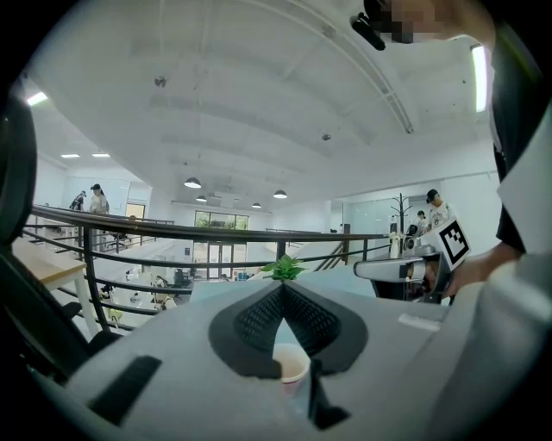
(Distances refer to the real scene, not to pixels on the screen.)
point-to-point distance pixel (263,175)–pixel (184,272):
650 cm.
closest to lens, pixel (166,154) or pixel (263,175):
Pixel (166,154).
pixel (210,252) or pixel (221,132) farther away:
Pixel (210,252).
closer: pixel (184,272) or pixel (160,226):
Pixel (160,226).
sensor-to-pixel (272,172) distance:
541 cm.
